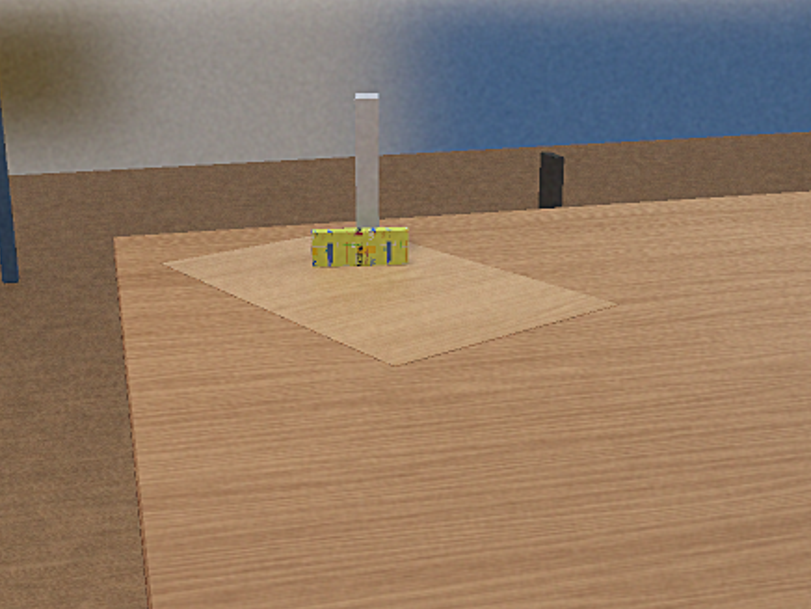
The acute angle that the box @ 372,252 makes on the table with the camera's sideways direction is 6 deg.
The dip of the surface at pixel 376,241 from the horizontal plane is 88 deg.
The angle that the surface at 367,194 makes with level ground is 90 deg.
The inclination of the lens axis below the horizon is 17 deg.
